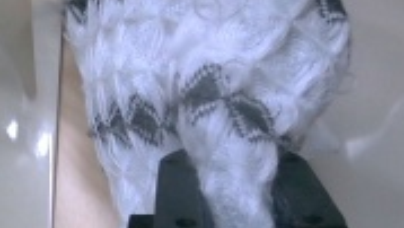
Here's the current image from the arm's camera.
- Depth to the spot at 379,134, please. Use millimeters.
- Looks like 151 mm.
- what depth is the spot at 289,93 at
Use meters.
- It's roughly 0.098 m from the lens.
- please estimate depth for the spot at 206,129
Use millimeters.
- Approximately 94 mm.
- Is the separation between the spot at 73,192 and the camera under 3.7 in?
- No
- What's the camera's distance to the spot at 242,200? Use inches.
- I'd estimate 3.4 in.
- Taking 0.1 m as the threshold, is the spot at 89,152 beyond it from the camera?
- Yes
